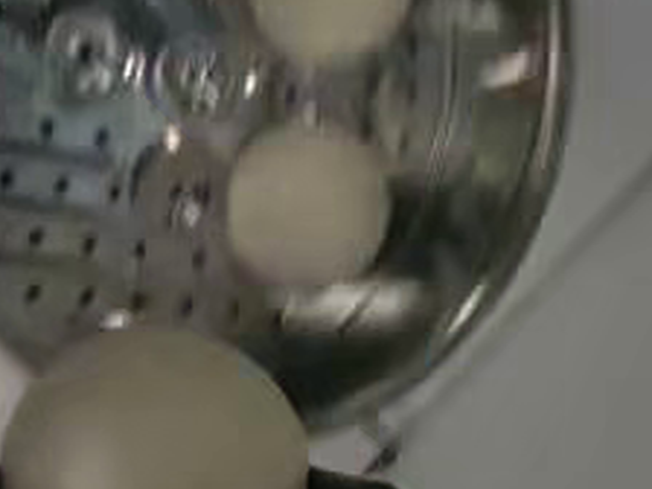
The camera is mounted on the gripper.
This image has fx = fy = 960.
Please compare pixel [467, 382] and pixel [304, 170] and say which is nearer to the camera. Pixel [304, 170].
Does pixel [470, 1] lie beyond 0.9 m of the camera? Write 1 for yes and 0 for no. 0
How far from pixel [170, 71] is pixel [304, 170]? 0.07 m.
